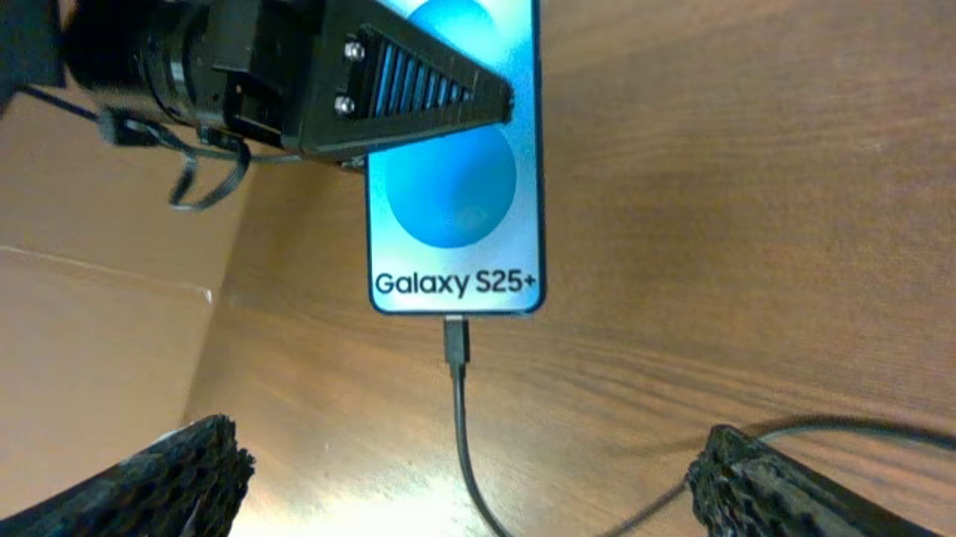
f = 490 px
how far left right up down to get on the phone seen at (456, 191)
0.8 cm left, 1.7 cm up
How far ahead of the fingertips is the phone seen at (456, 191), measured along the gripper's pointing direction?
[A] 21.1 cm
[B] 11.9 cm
[B]
